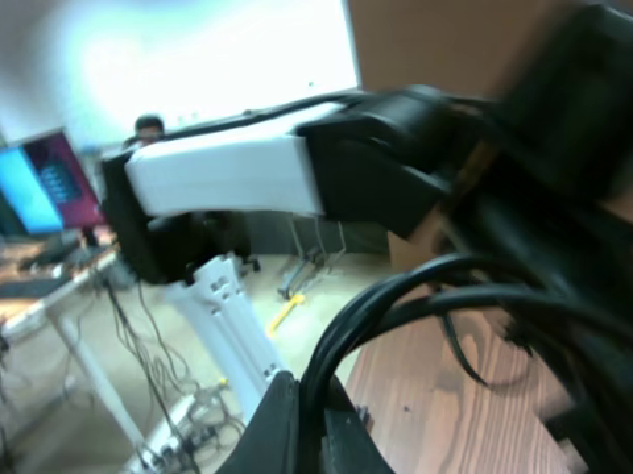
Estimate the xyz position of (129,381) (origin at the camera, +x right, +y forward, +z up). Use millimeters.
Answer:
(-960, 2175, -743)

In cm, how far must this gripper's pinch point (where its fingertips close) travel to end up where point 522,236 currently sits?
13.8

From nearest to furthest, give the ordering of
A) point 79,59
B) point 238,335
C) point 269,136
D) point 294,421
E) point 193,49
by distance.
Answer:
point 294,421
point 269,136
point 238,335
point 193,49
point 79,59

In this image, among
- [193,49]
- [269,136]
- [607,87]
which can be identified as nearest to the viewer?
[607,87]

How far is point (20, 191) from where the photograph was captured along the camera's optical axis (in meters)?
1.524

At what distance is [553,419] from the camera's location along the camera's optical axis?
0.490 feet

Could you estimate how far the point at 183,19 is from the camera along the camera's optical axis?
249.9 cm

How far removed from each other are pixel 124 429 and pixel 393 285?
1.874 meters

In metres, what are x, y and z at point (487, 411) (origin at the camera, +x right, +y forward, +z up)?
(0.238, 0.597, -0.244)

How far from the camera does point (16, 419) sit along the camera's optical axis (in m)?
2.224

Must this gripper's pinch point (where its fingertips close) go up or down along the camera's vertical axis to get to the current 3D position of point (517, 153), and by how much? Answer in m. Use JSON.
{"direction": "up", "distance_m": 0.071}

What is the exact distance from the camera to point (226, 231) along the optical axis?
414 mm

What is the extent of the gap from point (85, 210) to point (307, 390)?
158.6 cm

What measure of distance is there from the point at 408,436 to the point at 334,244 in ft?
7.629

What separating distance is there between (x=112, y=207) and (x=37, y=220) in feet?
4.926

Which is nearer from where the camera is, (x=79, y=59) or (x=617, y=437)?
(x=617, y=437)

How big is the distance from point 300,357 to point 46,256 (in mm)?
1204

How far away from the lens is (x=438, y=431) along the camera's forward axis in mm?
589

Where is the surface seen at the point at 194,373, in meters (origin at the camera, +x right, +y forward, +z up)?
(-0.598, 2.082, -0.669)

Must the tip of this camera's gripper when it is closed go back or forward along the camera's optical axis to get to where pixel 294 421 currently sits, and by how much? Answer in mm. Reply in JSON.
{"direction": "back", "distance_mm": 25}

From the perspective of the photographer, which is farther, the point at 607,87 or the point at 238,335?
the point at 238,335

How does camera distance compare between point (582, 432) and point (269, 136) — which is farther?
point (269, 136)

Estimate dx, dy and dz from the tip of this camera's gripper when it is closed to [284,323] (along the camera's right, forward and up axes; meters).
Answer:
(-0.180, 2.310, -0.451)

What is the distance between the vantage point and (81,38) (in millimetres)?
2774

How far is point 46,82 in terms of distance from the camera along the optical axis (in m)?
3.031

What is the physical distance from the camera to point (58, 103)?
3.099 m

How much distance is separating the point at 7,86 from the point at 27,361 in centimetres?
204.4
